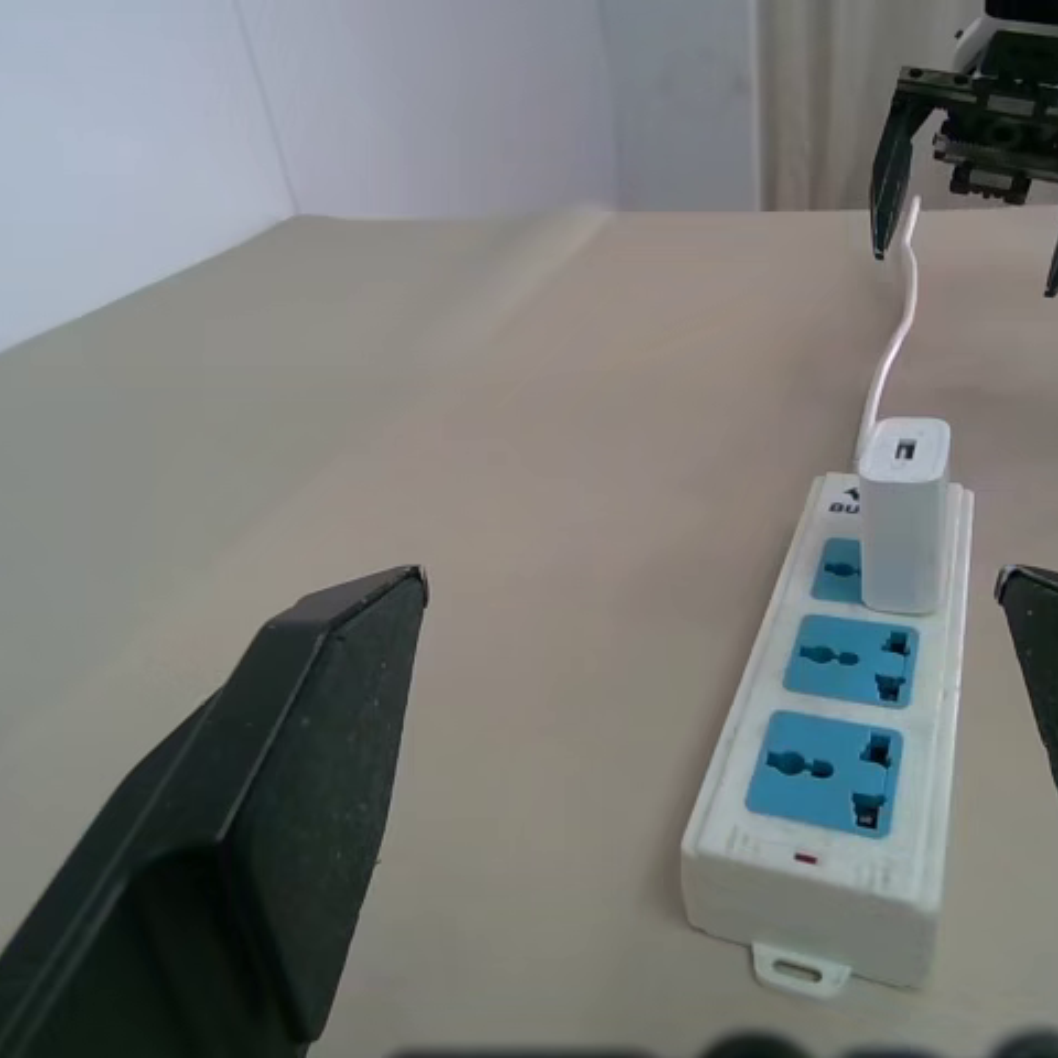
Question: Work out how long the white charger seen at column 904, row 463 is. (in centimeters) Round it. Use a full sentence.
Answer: The object referred to as the white charger seen at column 904, row 463 is roughly 6 cm long.

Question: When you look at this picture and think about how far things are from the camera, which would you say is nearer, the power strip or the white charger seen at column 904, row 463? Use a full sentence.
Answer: Of the power strip and the white charger seen at column 904, row 463, the lower depth value goes to the power strip.

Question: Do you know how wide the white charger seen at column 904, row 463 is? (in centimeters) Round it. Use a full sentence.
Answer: Width-wise, the white charger seen at column 904, row 463 comes in at 2 cm.

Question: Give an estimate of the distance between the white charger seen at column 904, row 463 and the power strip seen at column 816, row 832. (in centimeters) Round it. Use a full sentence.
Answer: The actual distance between the white charger seen at column 904, row 463 and the power strip seen at column 816, row 832 is close to 10 cm.

